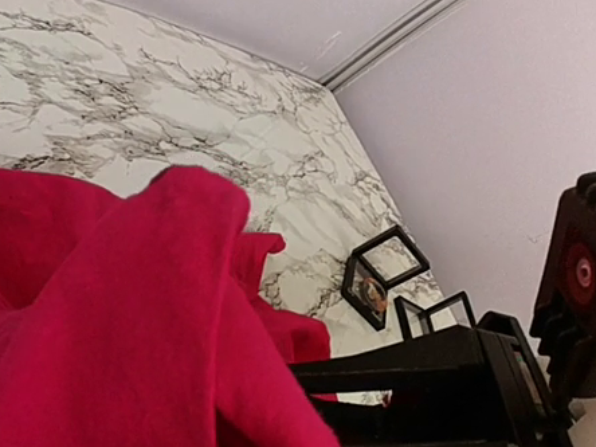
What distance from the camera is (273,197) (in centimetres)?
48.3

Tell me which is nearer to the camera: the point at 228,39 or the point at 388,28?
the point at 228,39

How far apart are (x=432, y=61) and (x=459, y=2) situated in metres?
0.130

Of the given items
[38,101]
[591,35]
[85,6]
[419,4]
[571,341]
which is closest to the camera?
[571,341]

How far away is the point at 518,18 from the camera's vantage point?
688 mm

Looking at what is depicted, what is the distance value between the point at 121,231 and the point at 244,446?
5.1 cm

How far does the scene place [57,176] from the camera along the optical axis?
0.249 metres

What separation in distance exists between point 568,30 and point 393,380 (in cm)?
77.0

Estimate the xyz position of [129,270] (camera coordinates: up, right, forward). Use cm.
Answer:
(-0.9, -3.4, 8.7)

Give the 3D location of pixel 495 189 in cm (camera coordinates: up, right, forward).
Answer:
(6.1, 33.5, 72.1)

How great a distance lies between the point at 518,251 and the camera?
0.699 meters

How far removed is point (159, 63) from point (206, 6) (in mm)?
160

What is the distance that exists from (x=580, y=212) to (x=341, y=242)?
45.7 cm

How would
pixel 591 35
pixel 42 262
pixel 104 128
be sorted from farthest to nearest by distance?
1. pixel 591 35
2. pixel 104 128
3. pixel 42 262

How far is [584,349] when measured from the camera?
0.092m

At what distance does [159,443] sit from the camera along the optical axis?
0.238 feet

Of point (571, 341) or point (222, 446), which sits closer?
point (222, 446)

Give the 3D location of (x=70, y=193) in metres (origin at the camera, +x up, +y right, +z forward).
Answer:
(0.019, -0.135, 0.247)

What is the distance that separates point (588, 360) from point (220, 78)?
52.3 centimetres

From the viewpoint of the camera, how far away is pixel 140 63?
42.6 centimetres

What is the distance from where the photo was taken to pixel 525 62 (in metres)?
0.686

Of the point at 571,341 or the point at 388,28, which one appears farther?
the point at 388,28

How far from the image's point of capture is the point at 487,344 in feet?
0.474
